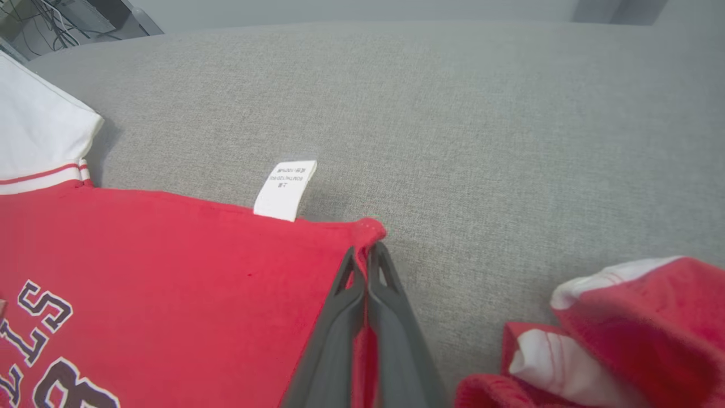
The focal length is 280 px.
Operator: Depth difference? pixel <372, 116> vs. pixel <677, 168>. Measure in m.
Robot: 0.068
Operator: How far is pixel <359, 98> from where the picture was taken, in m?
Robot: 0.216
Operator: From the camera, how far is pixel <198, 183>, in m?
Robot: 0.208
Operator: Distance from camera to pixel <136, 250> minus distance to pixel <557, 311>: what is it, in m?
Robot: 0.058
Operator: please estimate depth for pixel <118, 294>
Measure in m.
Robot: 0.165
Operator: Pixel <136, 250> is how far from pixel <118, 294>, in m?
Robot: 0.028
Operator: how far apart pixel <372, 116> and pixel <557, 311>
Measure in m.
Robot: 0.166
Operator: If you measured straight from pixel <677, 168> to pixel <198, 183> with a ruler, what would you get, in m?
Robot: 0.296
